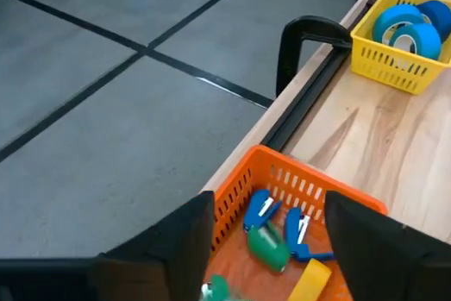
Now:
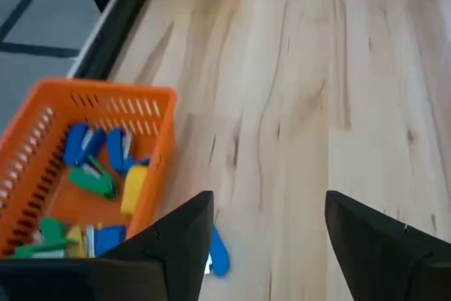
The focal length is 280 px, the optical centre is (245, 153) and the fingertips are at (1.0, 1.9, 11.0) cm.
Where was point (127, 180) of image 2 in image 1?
[304, 272]
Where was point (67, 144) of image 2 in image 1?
[249, 205]
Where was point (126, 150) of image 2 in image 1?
[302, 232]
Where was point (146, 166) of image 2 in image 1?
[327, 265]
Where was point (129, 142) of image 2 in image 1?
[306, 225]
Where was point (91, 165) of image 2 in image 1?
[269, 230]
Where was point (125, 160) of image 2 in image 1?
[299, 243]
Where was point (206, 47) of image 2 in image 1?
[388, 147]
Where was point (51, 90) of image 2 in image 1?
[258, 156]
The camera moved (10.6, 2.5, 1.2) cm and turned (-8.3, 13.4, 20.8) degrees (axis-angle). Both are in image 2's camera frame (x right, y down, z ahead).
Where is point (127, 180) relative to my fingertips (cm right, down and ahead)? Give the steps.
Match in image 1: (304, 272)
Lens distortion: small
Corrected for the turn = (304, 272) rotated by (8.3, -13.4, -20.8) degrees = (266, 209)
Shift in x = 266 - 127 = 139 px
Pixels from centre = 266 - 245 = 21 px
Depth = (focal length * move right - pixels from centre * move ahead) / shift = (280 * 10.6 - 21 * 1.2) / 139 = (2968 - 25.2) / 139 = 2942.8 / 139 = 21.2 cm
Right of the camera = (x - centre x) * depth / focal length = (127 - 245) * 21.2 / 280 = -8.9 cm
Down from the camera = (y - centre y) * depth / focal length = (180 - 153) * 21.2 / 280 = 2.0 cm
Offset = (right, down, depth) - fingertips = (-8.9, 2.0, 21.2) - (1.0, 1.9, 11.0) = (-9.9, 0.1, 10.2) cm
Would closing now pinch that exact spot? no
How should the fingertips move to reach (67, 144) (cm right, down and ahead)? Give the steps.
Match in image 1: (249, 205)
Lens distortion: small
Corrected for the turn = (249, 205) rotated by (8.3, -13.4, -20.8) degrees = (195, 172)
Shift in x = 195 - 67 = 128 px
Pixels from centre = 195 - 245 = -50 px
Depth = (focal length * move right - pixels from centre * move ahead) / shift = (280 * 10.6 - (-50) * 1.2) / 128 = (2968 - (-60)) / 128 = 3028 / 128 = 23.7 cm
Right of the camera = (x - centre x) * depth / focal length = (67 - 245) * 23.7 / 280 = -15.1 cm
Down from the camera = (y - centre y) * depth / focal length = (144 - 153) * 23.7 / 280 = -0.8 cm
Offset = (right, down, depth) - fingertips = (-15.1, -0.8, 23.7) - (1.0, 1.9, 11.0) = (-16.1, -2.7, 12.7) cm
Would closing now pinch that exact spot? no
